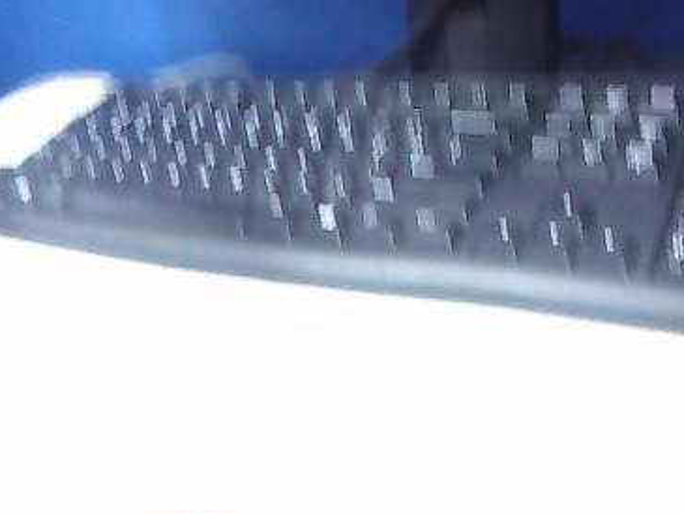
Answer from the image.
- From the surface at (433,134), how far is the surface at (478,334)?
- roughly 12.0 cm
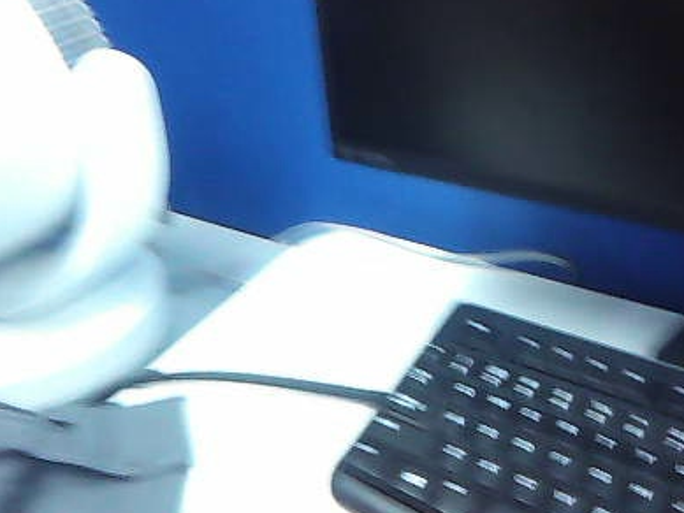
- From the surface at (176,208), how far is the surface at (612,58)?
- roughly 53.9 cm
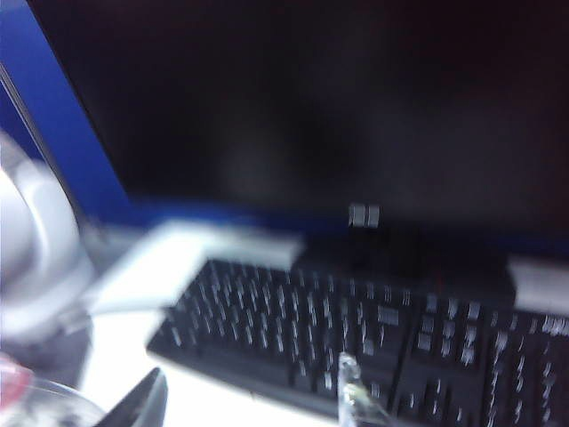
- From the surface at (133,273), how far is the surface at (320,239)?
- roughly 29.4 cm
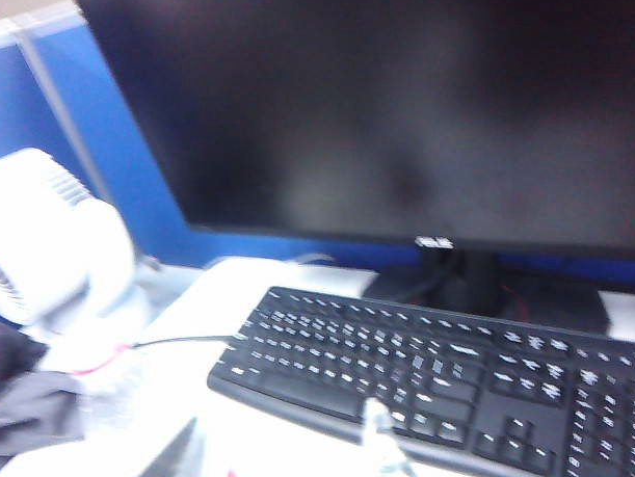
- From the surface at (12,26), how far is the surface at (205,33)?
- roughly 55.1 cm
